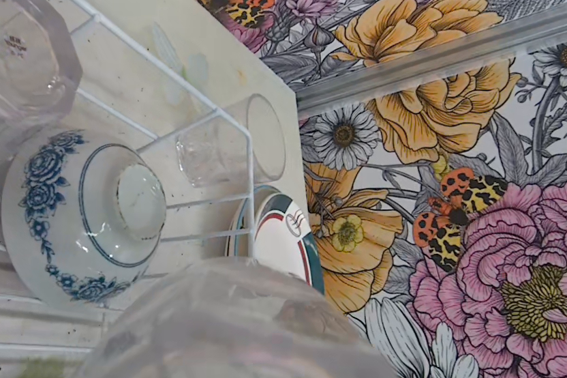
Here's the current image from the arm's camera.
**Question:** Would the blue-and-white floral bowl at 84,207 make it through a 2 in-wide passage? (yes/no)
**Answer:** No.

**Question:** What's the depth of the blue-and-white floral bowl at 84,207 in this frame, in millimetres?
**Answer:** 263 mm.

